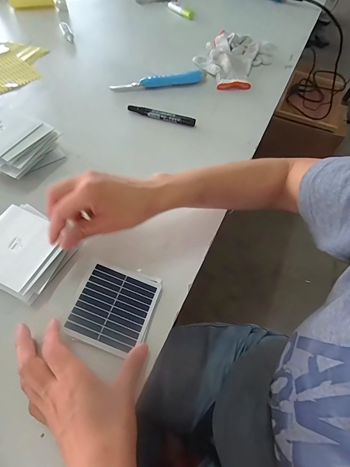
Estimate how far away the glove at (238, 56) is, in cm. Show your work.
Opposite edges: (265, 42), (220, 90)
Physical span ≈ 15.1 cm
Span in pixels = √((265 − 220)² + (90 − 42)²) = 66 px
Focal length ≈ 270 px
Distance from the camera = focal length × physical span / span in pixels = 270 × 15.1 / 66 = 61.8 cm
